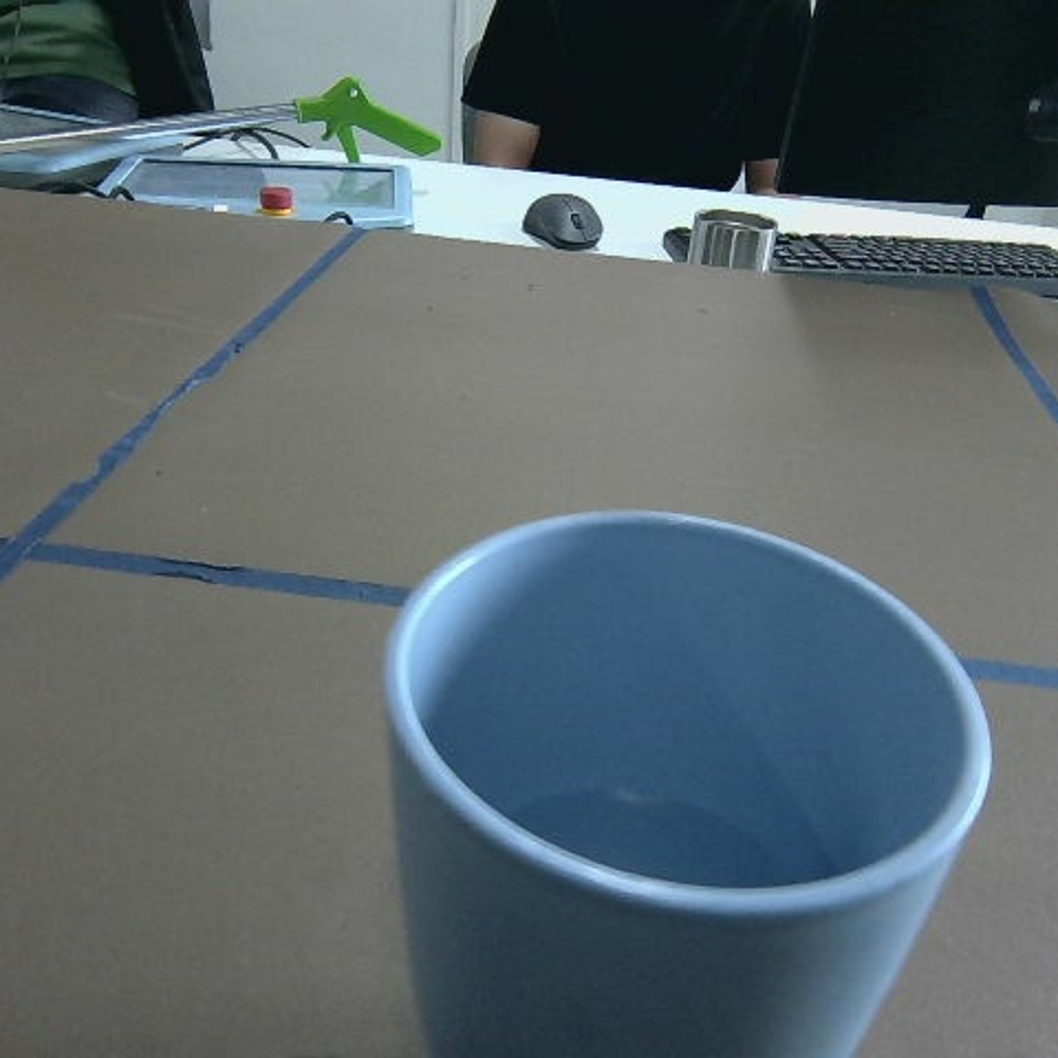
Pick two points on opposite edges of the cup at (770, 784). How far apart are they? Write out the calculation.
Physical span ≈ 7.1 cm
Opposite edges: (393, 784), (988, 784)
Span in pixels = 988 − 393 = 595 px
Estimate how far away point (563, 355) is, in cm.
50.9
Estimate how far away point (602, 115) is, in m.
1.446
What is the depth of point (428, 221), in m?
1.063
